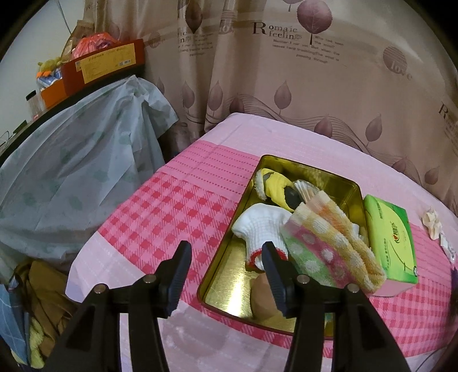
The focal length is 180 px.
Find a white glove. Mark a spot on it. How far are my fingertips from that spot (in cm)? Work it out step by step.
Where the fingertips would meet: pixel (225, 242), depth ≈ 13.1 cm
White glove: pixel (258, 226), depth ≈ 19.1 cm
Forward = object depth − fingertip depth = 19.1 − 13.1 = 6.0 cm
Right of the fingertips ≈ 3.6 cm
Down from the fingertips ≈ -0.2 cm
Straight-line distance = √(forward² + right² + down²) = √(6.0² + 3.6² + (-0.2)²) = 7.0 cm
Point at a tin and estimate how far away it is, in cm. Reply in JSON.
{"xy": [235, 298], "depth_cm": 17.2}
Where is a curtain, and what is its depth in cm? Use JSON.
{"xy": [286, 86], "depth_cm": 40.5}
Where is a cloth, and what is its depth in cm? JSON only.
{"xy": [177, 206], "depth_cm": 26.3}
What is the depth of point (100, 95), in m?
0.425
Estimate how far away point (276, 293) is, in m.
0.079
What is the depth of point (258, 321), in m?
0.153
